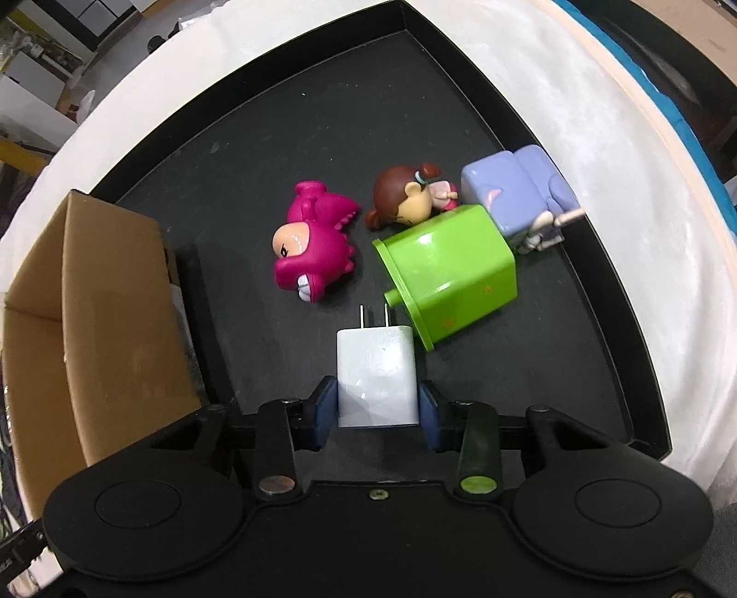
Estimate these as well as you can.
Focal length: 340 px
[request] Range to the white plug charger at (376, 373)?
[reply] Approximately 134 mm.
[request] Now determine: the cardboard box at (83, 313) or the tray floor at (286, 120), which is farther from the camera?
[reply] The tray floor.
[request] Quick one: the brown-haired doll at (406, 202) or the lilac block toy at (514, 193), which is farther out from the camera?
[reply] The brown-haired doll.
